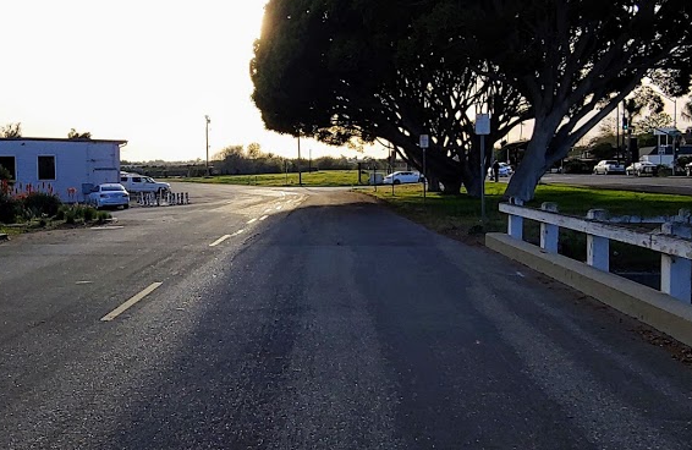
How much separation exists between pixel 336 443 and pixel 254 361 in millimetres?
2191

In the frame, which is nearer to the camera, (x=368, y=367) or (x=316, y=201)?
(x=368, y=367)

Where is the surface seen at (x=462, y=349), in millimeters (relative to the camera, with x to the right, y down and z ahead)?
(1077, 1146, 7636)

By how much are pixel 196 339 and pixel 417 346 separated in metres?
2.15

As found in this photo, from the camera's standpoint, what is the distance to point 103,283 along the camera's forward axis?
39.3 ft

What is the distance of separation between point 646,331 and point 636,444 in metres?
3.50

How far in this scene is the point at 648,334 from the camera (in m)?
8.23

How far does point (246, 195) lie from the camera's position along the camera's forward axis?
54484 mm

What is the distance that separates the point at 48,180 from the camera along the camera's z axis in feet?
150

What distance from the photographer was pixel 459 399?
19.7ft

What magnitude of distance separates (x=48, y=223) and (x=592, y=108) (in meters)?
21.7

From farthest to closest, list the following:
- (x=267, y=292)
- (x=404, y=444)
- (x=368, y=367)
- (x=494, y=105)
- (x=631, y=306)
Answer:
1. (x=494, y=105)
2. (x=267, y=292)
3. (x=631, y=306)
4. (x=368, y=367)
5. (x=404, y=444)

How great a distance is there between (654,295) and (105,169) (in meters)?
43.1

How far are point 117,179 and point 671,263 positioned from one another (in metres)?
44.1

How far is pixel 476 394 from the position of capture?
614 cm

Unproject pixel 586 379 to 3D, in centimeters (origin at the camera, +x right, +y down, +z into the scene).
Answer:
(189, 122, 656)

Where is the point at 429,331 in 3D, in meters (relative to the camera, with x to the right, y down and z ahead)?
(0.85, 1.09, 8.41)

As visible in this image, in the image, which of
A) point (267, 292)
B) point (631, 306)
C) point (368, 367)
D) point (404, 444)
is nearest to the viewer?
point (404, 444)

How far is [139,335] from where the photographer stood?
321 inches

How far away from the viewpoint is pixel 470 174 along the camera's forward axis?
140 feet

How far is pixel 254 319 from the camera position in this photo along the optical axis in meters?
8.99

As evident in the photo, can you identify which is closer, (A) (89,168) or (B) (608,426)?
(B) (608,426)

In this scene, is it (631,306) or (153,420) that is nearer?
(153,420)
